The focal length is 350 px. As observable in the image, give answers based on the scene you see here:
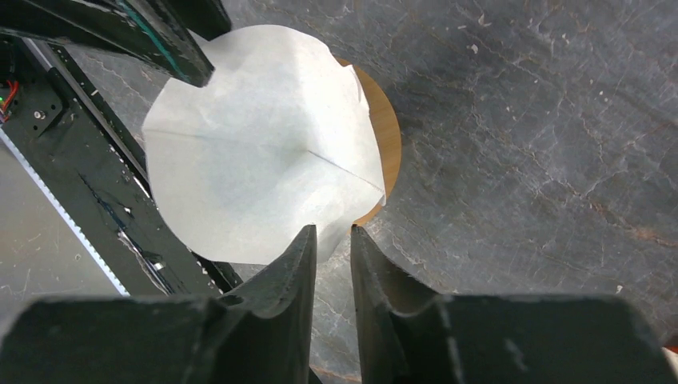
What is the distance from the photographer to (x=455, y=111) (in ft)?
1.095

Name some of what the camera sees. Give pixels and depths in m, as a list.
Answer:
- filter [256,152]: 0.172 m

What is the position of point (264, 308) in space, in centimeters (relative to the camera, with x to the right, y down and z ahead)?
(-1.4, 2.3, 6.7)

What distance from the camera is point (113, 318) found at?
0.108 ft

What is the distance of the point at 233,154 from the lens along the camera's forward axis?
17.2cm

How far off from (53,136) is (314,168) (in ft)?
1.449

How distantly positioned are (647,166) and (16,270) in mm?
766

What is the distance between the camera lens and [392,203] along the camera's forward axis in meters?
0.361

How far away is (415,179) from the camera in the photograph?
0.352 m

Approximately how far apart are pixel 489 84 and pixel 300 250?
0.288 meters

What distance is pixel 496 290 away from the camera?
0.353 metres

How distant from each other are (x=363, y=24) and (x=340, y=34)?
0.079 ft

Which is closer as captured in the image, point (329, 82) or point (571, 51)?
point (329, 82)

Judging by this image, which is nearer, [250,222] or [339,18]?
[250,222]

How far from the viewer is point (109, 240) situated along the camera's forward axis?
0.441m

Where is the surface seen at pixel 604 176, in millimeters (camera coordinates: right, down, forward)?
(246, -15, 316)

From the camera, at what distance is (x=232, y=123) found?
0.166 m

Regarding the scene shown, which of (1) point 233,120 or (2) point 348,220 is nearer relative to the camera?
(2) point 348,220
